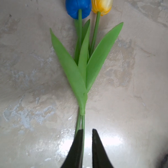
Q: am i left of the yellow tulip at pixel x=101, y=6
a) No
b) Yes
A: b) Yes
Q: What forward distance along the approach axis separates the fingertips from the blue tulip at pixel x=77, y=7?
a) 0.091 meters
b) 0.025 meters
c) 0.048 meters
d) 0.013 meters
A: a) 0.091 meters
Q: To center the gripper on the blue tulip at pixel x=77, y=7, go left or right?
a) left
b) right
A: a) left
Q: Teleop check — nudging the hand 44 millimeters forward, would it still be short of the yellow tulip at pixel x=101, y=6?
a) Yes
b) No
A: a) Yes
